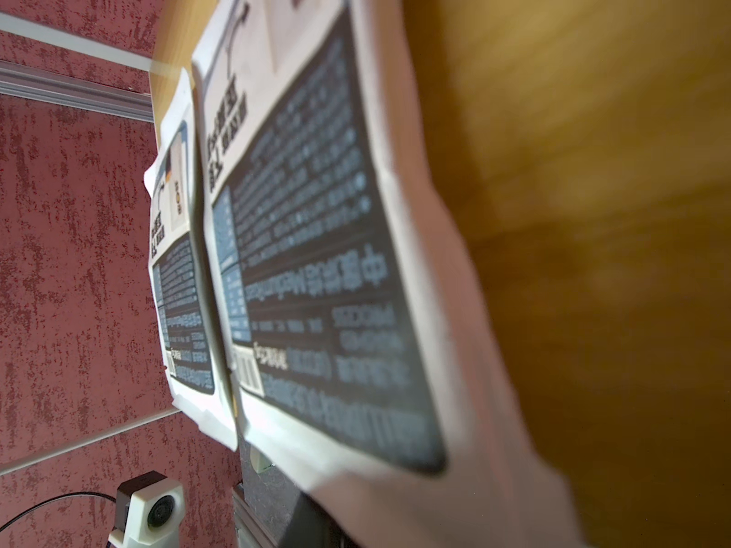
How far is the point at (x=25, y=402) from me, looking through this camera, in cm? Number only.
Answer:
42.3
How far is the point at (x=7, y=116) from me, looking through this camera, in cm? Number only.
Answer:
43.1
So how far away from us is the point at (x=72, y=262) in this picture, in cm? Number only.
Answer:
47.3
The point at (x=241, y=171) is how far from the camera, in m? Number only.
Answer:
0.073
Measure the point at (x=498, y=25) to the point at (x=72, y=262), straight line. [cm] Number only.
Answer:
66.9
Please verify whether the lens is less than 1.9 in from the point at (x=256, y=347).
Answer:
No
